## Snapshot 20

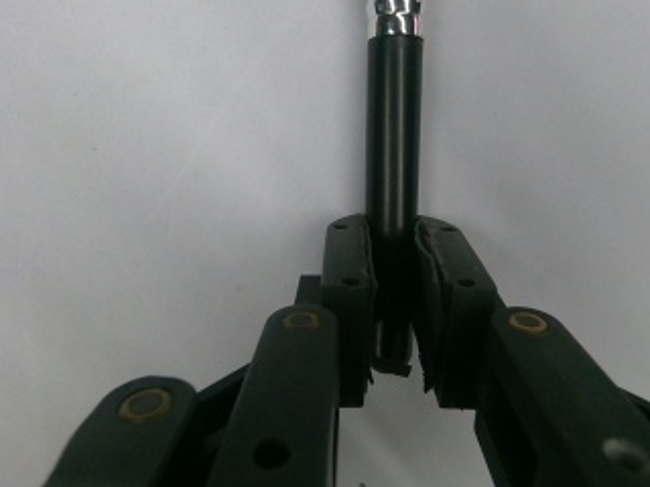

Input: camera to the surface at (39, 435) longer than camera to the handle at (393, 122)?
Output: yes
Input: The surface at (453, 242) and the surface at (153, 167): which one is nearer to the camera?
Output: The surface at (453, 242) is in front.
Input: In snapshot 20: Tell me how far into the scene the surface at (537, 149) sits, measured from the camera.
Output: It's about 10.4 cm away.
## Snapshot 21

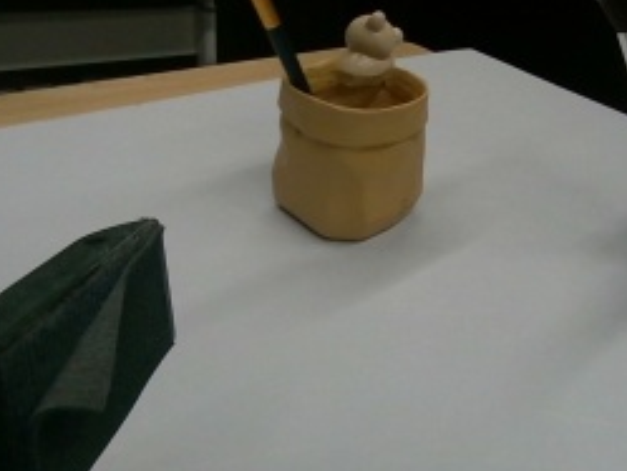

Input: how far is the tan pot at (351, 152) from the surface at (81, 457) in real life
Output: About 20.4 cm.
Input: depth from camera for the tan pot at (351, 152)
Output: Around 25.9 cm.
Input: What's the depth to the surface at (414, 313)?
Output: That's 25.5 cm.
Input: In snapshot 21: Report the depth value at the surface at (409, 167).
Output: It's 28.4 cm away.
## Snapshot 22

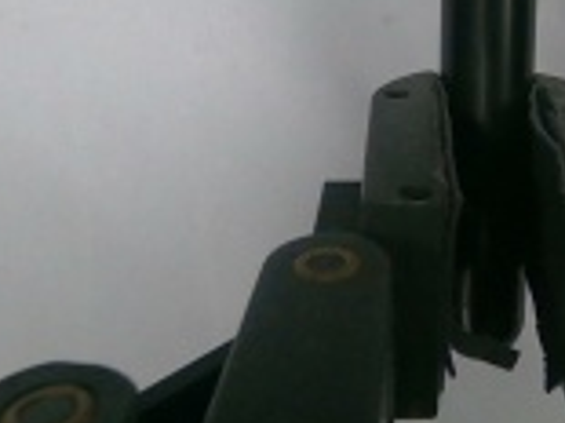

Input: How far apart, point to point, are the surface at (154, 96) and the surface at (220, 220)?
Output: Straight line: 2.4 cm.
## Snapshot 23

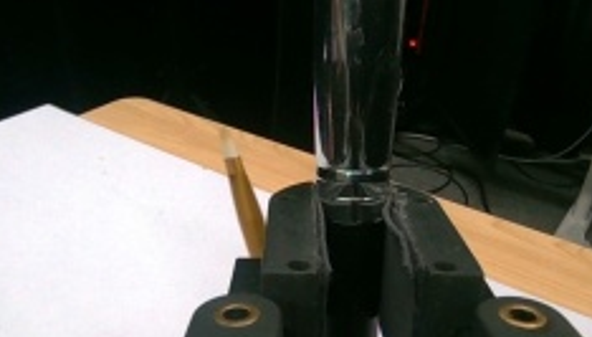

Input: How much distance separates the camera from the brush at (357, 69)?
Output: It's about 8.8 cm away.
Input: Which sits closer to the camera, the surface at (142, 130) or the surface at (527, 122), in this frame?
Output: The surface at (142, 130) sits closer.
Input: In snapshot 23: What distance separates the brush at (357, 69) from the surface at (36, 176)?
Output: Somewhere around 38.8 cm.
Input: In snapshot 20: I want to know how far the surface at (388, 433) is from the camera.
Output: It's roughly 11.8 cm from the lens.
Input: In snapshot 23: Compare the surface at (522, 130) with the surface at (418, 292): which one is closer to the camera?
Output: The surface at (418, 292).
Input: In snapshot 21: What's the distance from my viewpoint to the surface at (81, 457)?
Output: Maybe 7.2 cm.
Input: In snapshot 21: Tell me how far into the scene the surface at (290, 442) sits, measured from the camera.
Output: Close to 19.9 cm.
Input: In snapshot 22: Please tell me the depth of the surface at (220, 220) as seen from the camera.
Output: 14.2 cm or so.
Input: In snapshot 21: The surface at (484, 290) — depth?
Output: About 27.1 cm from the camera.
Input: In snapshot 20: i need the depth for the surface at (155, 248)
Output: The camera is 11.1 cm from the surface at (155, 248).
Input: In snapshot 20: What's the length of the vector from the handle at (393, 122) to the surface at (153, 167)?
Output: Best guess: 5.9 cm.
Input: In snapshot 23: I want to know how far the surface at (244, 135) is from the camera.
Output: 51.9 cm, roughly.
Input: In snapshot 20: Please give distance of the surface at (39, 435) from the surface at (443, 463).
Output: I'd say 10.8 cm.
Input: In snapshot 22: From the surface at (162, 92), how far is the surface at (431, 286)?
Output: Looks like 8.0 cm.
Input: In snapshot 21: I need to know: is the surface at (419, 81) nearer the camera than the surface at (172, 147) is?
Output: yes
